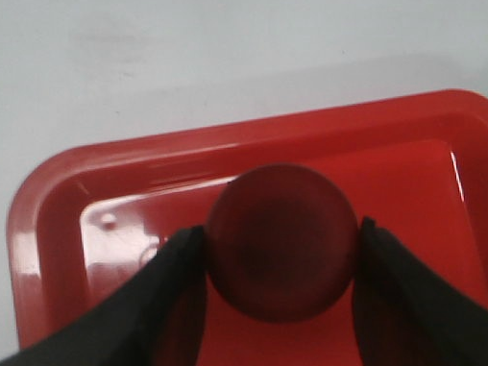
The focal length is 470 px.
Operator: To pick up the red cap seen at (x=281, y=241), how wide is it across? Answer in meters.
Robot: 0.037 meters
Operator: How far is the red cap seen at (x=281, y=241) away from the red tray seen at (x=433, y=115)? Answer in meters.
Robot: 0.179 meters
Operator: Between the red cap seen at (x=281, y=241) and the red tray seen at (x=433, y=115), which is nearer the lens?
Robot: the red cap
